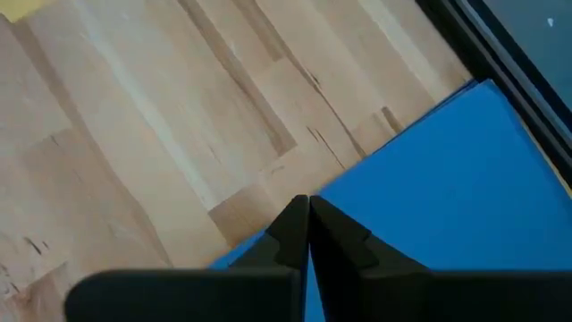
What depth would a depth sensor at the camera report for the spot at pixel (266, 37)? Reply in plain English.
Depth: 249 millimetres.
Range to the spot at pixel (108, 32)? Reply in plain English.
It's 227 millimetres away.
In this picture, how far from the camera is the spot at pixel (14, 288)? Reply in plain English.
Its depth is about 186 millimetres.
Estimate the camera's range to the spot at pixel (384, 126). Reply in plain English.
I'd estimate 253 millimetres.
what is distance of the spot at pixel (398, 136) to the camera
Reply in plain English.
It's 252 millimetres away.
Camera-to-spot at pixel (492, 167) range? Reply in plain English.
Looks like 261 millimetres.
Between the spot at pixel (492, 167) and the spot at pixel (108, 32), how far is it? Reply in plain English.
About 348 millimetres.
